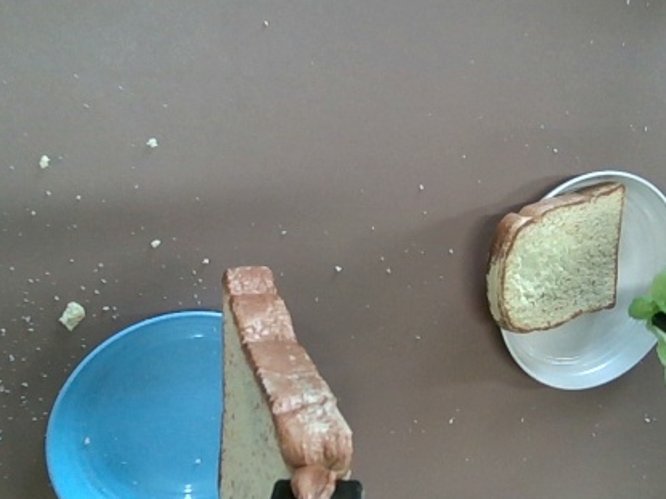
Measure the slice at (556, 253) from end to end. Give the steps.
Real size: about 10.9 cm
Opposite edges: (556, 198), (556, 326)
Apparent size = 326 - 198 = 128 px
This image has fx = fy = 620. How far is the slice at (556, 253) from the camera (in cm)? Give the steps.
Distance = focal length * real size / apparent size = 620 * 10.9 / 128 = 52.8 cm
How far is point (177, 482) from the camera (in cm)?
47.7
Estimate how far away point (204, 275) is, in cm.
45.0
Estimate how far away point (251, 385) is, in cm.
18.1
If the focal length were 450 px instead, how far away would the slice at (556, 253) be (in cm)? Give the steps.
Distance = focal length * real size / apparent size = 450 * 10.9 / 128 = 38.3 cm
